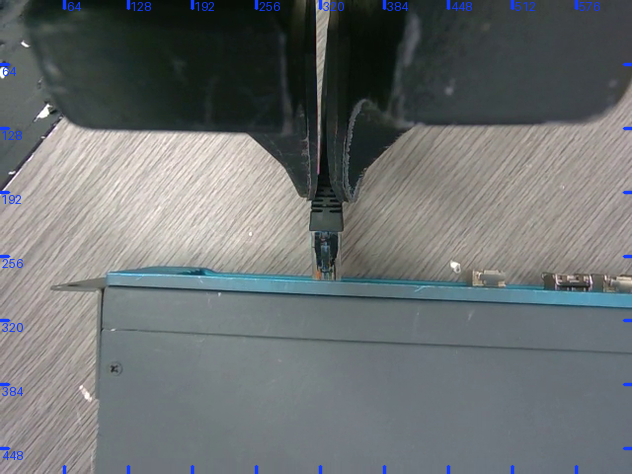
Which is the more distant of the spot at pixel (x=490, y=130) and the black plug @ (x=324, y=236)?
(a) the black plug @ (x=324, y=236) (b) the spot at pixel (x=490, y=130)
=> b
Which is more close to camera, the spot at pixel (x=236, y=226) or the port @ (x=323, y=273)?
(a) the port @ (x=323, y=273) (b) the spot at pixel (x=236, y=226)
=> a
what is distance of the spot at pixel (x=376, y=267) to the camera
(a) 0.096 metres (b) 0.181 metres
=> b
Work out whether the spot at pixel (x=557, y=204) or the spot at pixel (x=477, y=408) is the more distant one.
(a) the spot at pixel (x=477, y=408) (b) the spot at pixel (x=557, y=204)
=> b
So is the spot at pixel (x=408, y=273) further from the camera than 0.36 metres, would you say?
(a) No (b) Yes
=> a
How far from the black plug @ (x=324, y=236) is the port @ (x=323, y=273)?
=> 0.014 metres
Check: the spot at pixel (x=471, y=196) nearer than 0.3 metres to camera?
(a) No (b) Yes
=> b
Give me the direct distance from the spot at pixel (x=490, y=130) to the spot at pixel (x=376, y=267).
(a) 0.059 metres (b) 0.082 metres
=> b
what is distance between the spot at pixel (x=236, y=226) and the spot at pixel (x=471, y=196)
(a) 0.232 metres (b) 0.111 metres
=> b
